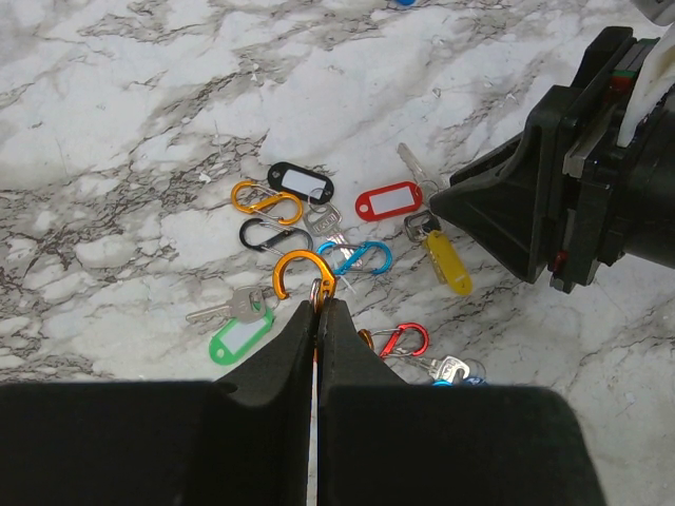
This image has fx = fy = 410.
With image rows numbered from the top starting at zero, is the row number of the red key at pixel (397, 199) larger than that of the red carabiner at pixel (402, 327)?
no
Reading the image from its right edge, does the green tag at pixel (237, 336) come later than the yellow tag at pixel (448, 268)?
yes
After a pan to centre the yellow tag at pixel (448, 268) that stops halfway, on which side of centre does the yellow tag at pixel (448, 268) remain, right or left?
right
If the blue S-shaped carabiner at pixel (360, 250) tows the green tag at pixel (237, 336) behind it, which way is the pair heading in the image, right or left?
right
